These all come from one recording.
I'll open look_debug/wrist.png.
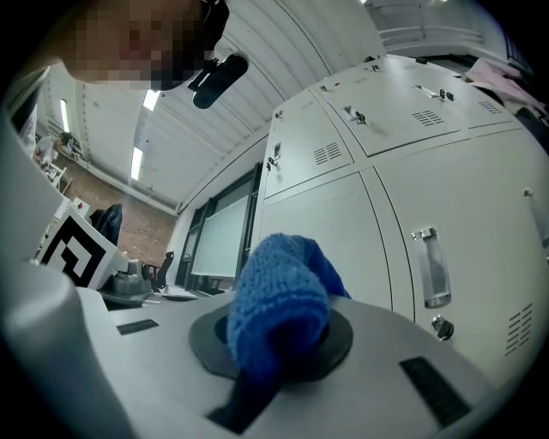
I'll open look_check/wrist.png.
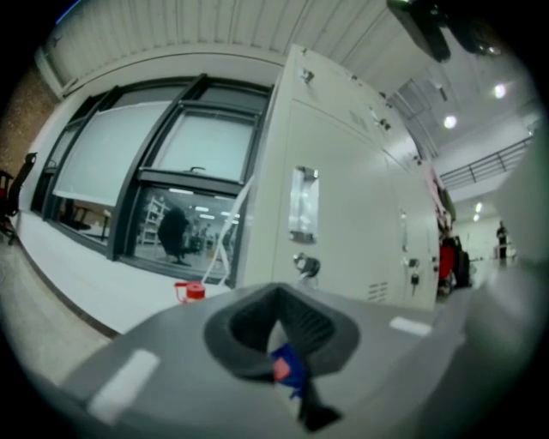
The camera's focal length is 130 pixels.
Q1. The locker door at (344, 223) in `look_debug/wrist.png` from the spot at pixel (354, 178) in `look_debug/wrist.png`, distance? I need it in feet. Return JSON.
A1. {"estimate_ft": 0.3}

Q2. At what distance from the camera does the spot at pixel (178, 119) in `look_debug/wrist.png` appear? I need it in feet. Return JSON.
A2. {"estimate_ft": 5.2}

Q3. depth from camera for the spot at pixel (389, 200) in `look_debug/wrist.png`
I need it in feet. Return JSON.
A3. {"estimate_ft": 0.6}

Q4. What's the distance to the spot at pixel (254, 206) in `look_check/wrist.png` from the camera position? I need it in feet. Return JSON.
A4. {"estimate_ft": 0.5}

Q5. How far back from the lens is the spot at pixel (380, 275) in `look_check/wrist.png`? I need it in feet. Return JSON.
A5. {"estimate_ft": 0.6}

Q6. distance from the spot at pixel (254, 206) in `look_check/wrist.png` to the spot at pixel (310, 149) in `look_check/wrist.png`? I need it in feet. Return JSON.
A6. {"estimate_ft": 0.4}

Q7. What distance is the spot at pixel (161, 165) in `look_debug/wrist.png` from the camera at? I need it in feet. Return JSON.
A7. {"estimate_ft": 7.7}

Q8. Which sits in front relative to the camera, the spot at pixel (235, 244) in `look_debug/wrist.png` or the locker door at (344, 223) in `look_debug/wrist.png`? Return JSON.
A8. {"estimate": "locker door at (344, 223) in `look_debug/wrist.png`"}

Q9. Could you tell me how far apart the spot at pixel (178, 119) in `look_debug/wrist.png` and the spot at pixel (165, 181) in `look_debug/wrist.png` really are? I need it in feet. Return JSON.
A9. {"estimate_ft": 6.4}

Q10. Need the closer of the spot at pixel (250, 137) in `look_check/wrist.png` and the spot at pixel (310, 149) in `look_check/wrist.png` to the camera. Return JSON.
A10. {"estimate": "spot at pixel (310, 149) in `look_check/wrist.png`"}

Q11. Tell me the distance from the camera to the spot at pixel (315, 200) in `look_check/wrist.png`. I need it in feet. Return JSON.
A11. {"estimate_ft": 0.6}

